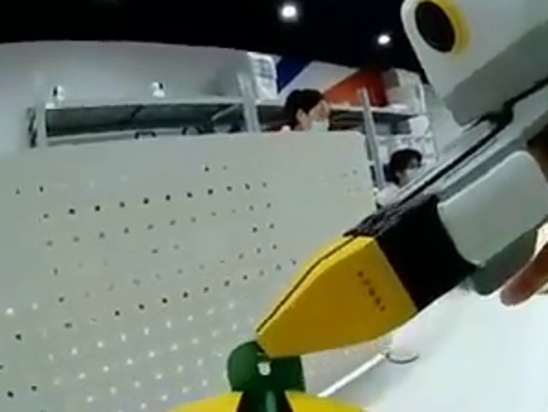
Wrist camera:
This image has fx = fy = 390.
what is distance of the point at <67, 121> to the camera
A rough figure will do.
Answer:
222cm.
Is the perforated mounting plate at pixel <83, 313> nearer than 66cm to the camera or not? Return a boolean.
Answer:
True
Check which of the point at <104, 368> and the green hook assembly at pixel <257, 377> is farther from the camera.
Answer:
The point at <104, 368>.
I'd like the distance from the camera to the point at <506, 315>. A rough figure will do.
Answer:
62cm.
